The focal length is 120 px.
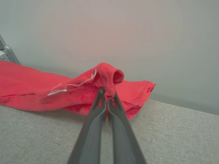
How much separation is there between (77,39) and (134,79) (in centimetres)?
24.3

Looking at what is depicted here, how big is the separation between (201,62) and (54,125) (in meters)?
0.39

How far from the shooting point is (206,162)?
14.6cm

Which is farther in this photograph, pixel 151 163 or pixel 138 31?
pixel 138 31

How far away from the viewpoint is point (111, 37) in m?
0.37

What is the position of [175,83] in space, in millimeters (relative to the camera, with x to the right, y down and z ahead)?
(217, 6, 411)

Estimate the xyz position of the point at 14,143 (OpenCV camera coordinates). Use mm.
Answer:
(-120, 79, 144)

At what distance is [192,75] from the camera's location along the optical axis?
1.225 feet

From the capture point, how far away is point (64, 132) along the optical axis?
16.1 cm

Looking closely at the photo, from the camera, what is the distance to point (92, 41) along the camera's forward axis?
0.40 m

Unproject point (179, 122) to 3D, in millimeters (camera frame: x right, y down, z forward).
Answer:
(107, 61, 189)

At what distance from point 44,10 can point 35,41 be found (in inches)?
6.25

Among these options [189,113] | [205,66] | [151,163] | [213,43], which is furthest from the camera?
[205,66]

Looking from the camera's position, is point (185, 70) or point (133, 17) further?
point (185, 70)

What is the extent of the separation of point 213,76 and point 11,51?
843 millimetres

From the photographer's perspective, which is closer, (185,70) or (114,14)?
(114,14)

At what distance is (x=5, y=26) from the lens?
0.47 meters

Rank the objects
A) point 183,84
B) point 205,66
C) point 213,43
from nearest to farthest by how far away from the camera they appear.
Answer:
point 213,43 → point 205,66 → point 183,84

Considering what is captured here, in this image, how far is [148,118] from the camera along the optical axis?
0.624ft

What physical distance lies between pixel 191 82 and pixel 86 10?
1.249 feet

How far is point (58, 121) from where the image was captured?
0.564 ft

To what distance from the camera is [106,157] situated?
0.15m

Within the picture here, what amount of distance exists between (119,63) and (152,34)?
0.456 feet
